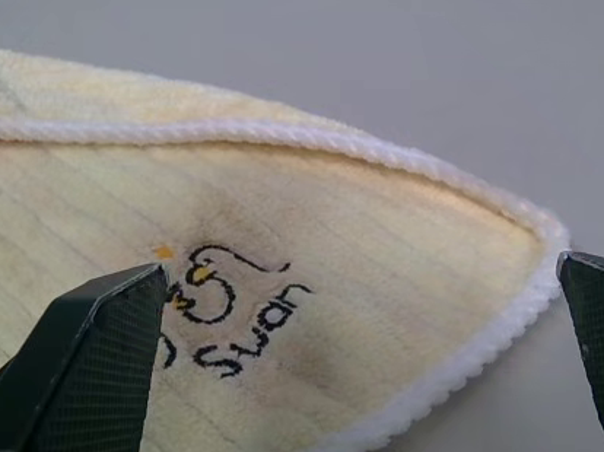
Along the camera's viewing axis, point (89,241) is 19.1 cm out.
The 3D distance between point (270,407) and point (409,360) comes to 4.0 cm.
Point (289,451) appears at a camera distance of 14.0 cm.
Weighing point (358,375) against point (229,199) for camera distance, the nearer is point (358,375).
